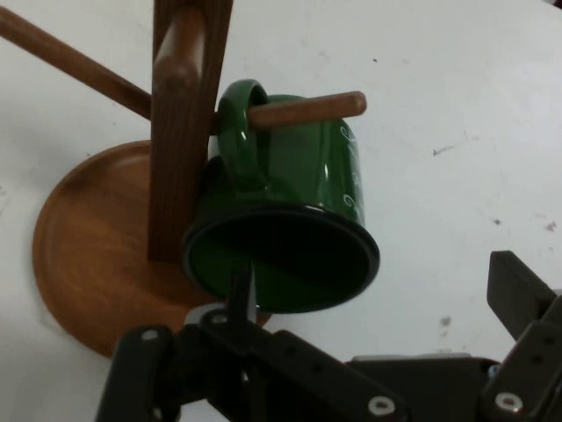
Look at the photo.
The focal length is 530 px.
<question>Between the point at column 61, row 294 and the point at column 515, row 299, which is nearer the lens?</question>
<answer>The point at column 515, row 299.</answer>
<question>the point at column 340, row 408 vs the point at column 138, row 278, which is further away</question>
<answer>The point at column 138, row 278.</answer>
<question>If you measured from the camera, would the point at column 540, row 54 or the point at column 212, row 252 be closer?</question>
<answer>The point at column 212, row 252.</answer>
